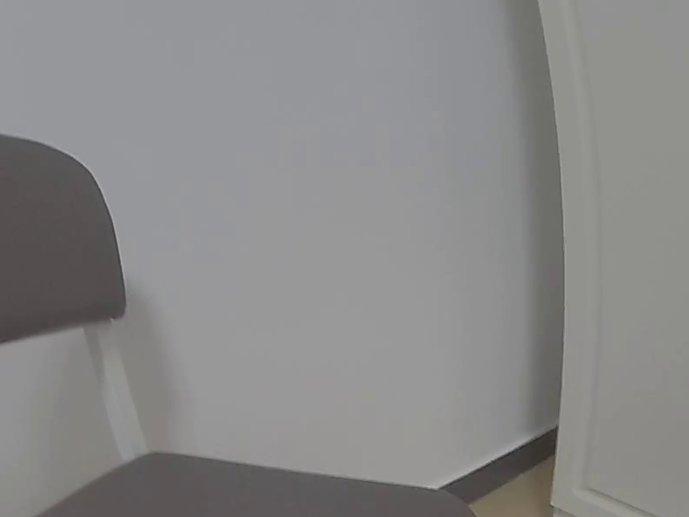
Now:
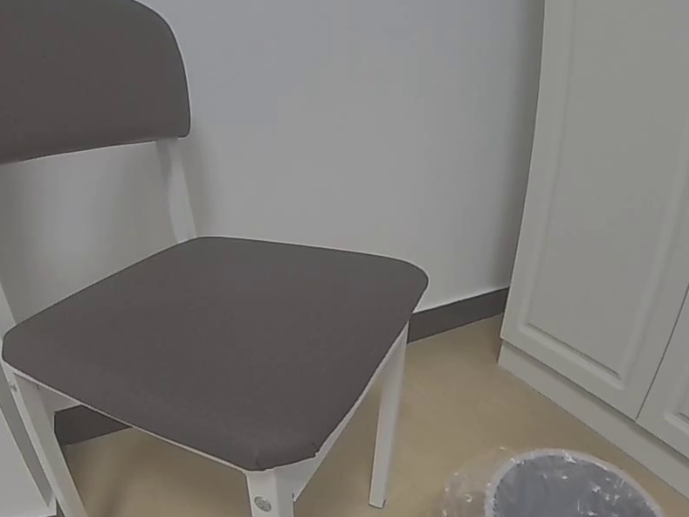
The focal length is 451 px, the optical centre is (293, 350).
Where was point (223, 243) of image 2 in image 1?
[182, 467]
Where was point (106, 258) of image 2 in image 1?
[44, 469]
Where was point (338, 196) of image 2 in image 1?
[336, 365]
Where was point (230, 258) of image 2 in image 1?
[175, 501]
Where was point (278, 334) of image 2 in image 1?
out of view
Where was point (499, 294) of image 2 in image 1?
[541, 445]
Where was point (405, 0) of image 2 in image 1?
[391, 120]
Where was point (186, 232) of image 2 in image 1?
[132, 446]
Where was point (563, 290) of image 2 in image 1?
[626, 444]
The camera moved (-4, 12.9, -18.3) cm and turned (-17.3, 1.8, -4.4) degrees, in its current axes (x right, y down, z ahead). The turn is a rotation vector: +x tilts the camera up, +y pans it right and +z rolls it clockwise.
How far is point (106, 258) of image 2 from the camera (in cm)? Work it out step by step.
Same point in image 1: (44, 469)
Lens distortion: too large to triangulate
Depth by eye ≈ 77.7 cm
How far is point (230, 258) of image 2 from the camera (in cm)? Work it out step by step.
Same point in image 1: (175, 501)
Lens distortion: too large to triangulate
Depth by eye ≈ 58.6 cm
